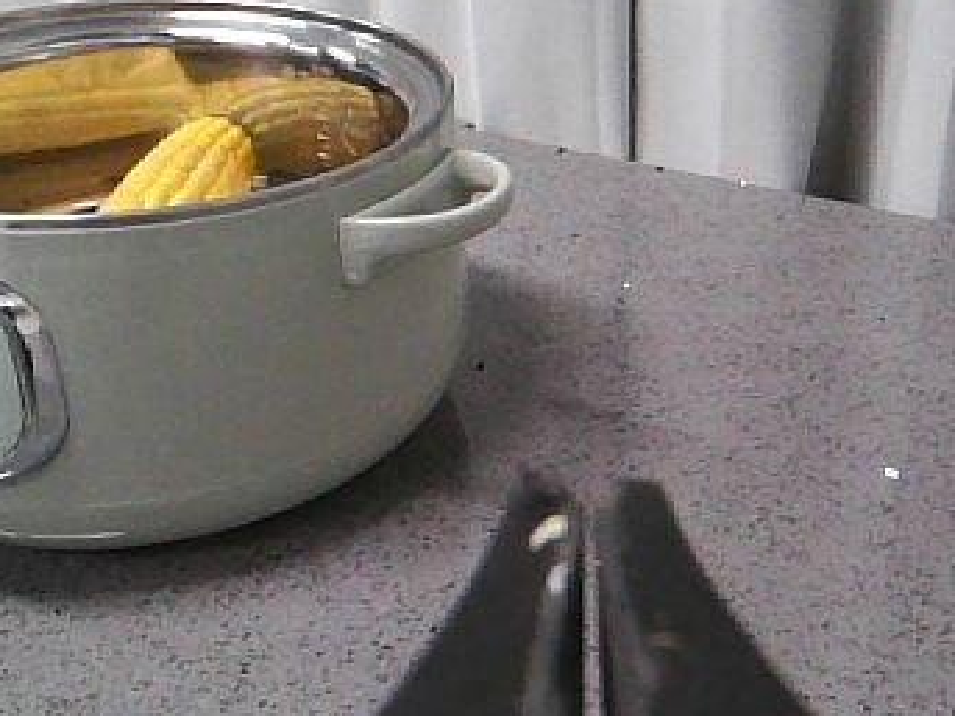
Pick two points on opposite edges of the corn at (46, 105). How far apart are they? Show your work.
Actual size ≈ 3.8 cm
Endpoints: (39, 62), (55, 150)
Size in the image = sqrt((55 - 39)^2 + (150 - 62)^2) = 89 px
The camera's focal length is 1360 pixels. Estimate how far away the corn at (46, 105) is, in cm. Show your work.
Depth = focal length * actual size / size in the image = 1360 * 3.8 / 89 = 58.1 cm
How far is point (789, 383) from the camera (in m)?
0.591
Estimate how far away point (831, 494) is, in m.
0.515
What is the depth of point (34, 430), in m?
0.425
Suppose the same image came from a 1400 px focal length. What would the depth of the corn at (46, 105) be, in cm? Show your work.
Depth = focal length * actual size / size in the image = 1400 * 3.8 / 89 = 59.8 cm
